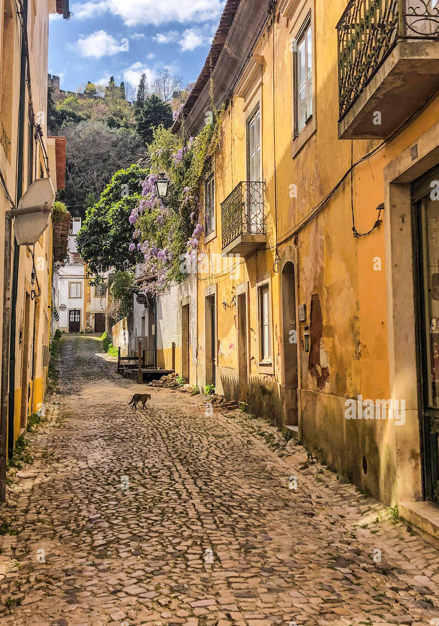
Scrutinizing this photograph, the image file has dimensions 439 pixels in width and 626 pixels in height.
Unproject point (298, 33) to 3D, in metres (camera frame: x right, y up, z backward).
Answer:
(1.13, 4.00, -9.14)

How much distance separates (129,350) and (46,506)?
2170 centimetres

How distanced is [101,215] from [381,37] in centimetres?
2515

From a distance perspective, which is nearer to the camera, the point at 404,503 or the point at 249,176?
the point at 404,503

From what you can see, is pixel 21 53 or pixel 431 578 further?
pixel 21 53

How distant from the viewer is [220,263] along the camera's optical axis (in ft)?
49.2

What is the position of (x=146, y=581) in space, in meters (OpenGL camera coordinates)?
(-0.46, -1.68, -4.11)

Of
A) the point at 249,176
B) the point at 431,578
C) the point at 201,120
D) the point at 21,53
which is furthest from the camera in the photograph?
the point at 201,120

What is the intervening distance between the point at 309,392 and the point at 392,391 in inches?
112

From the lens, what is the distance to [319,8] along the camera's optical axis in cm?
803

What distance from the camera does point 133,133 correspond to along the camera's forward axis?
46.1m

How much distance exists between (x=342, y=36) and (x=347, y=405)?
3.77 meters

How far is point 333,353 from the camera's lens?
755 centimetres

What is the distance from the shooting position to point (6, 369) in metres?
5.95

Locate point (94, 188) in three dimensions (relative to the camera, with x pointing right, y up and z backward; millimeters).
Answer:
(-8602, 8586, -44042)

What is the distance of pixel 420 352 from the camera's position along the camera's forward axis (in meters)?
5.54

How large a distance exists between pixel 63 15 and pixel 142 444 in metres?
10.7

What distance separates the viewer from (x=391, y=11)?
4.89 meters

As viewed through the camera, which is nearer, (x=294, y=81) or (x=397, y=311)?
(x=397, y=311)

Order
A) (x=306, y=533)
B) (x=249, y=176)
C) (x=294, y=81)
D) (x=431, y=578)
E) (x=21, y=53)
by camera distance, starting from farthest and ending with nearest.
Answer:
(x=249, y=176) → (x=294, y=81) → (x=21, y=53) → (x=306, y=533) → (x=431, y=578)

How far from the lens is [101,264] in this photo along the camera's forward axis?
96.7ft

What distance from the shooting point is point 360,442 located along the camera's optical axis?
6476 millimetres

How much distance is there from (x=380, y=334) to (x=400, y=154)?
5.38ft
